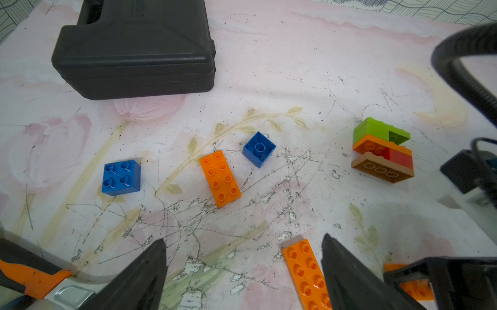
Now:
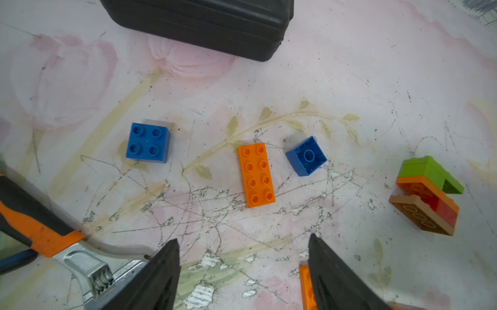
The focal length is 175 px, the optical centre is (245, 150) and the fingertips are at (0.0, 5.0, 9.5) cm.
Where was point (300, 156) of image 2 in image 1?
[252, 150]
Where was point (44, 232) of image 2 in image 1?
[36, 275]
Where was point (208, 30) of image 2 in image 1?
[155, 81]
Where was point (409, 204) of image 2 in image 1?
[365, 161]
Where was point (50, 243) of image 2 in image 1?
[41, 284]
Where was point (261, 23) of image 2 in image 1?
[190, 63]
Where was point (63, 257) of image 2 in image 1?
[54, 295]
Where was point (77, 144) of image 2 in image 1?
[63, 196]
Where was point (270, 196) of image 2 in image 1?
[234, 190]
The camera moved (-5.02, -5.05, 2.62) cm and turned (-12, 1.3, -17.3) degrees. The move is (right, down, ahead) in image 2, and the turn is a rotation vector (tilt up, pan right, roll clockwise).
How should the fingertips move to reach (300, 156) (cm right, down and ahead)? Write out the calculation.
Match in image 1: (252, 150)
Lens distortion: small
With the camera's turn undone = (252, 150) rotated by (12, -1.3, 17.3) degrees = (253, 115)
Parallax in x = 253 - 300 = -47 px
Pixels from centre = 253 - 245 = 8 px
Depth = (focal length * move right - pixels from centre * move ahead) / parallax = (175 * (-5.02) - 8 * 2.62) / (-47) = (-878.5 - 20.96) / (-47) = -899.46 / (-47) = 19.1 cm
Right of the camera = (x - centre x) * depth / focal length = (300 - 245) * 19.1 / 175 = 6.0 cm
Down from the camera = (y - centre y) * depth / focal length = (156 - 150) * 19.1 / 175 = 0.7 cm
Offset = (right, down, depth) - fingertips = (6.0, 0.7, 19.1) - (0.0, 5.0, 9.5) = (6.0, -4.3, 9.6) cm
Between the fingers? no
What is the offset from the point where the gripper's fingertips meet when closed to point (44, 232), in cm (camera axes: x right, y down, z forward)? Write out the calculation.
Match in image 1: (36, 275)
Lens distortion: small
With the camera's turn undone = (36, 275) rotated by (12, -1.3, 17.3) degrees = (23, 168)
Parallax in y = 168 - 232 = -64 px
Pixels from centre = 168 - 150 = 18 px
Depth = (focal length * move down - pixels from centre * move ahead) / parallax = (175 * (-5.05) - 18 * 2.62) / (-64) = (-883.75 - 47.16) / (-64) = -930.91 / (-64) = 14.5 cm
Right of the camera ≈ -16.7 cm
Down from the camera ≈ 6.4 cm
Offset = (right, down, depth) - fingertips = (-16.7, 6.4, 14.5) - (0.0, 5.0, 9.5) = (-16.7, 1.4, 5.0) cm
Between the fingers? no
